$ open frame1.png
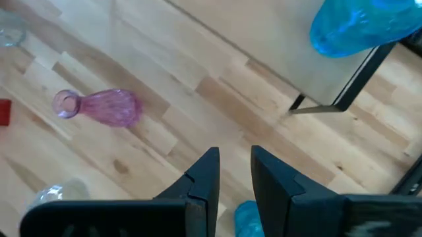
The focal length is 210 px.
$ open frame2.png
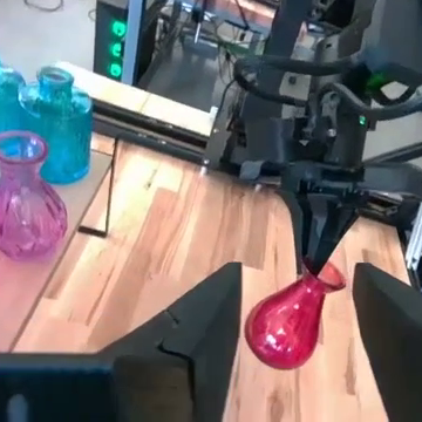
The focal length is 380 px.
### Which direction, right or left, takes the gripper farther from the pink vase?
right

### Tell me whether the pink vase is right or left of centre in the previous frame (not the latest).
left

